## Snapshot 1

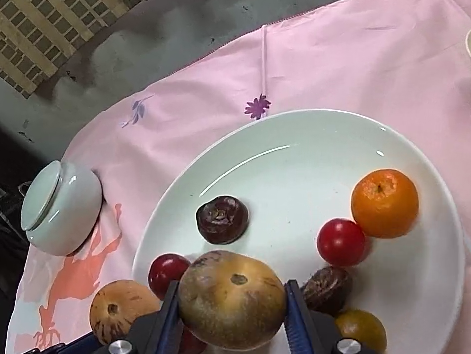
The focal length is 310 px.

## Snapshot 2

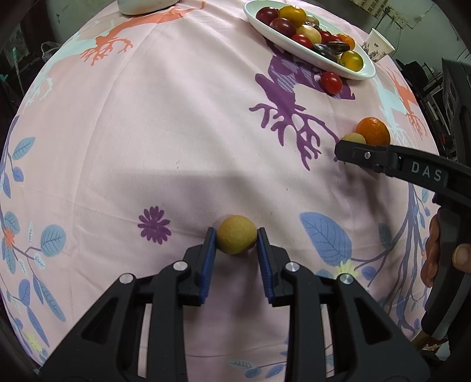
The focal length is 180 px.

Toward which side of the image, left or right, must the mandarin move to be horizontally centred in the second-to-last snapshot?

left

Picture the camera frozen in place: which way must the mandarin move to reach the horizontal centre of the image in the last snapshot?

left

